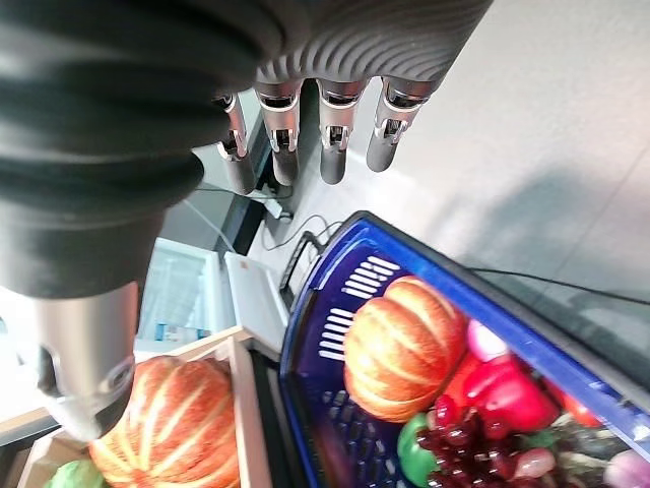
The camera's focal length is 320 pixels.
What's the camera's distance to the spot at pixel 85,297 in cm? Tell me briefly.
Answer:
In camera coordinates, the spot at pixel 85,297 has a depth of 6.4 cm.
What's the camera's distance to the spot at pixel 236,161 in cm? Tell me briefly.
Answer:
In camera coordinates, the spot at pixel 236,161 has a depth of 15.3 cm.
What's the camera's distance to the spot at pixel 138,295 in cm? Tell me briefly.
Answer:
In camera coordinates, the spot at pixel 138,295 has a depth of 7.9 cm.
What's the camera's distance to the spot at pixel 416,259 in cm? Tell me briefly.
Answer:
In camera coordinates, the spot at pixel 416,259 has a depth of 41.4 cm.
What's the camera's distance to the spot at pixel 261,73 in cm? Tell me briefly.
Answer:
In camera coordinates, the spot at pixel 261,73 has a depth of 8.7 cm.
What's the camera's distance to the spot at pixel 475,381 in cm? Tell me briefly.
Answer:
In camera coordinates, the spot at pixel 475,381 has a depth of 45.1 cm.
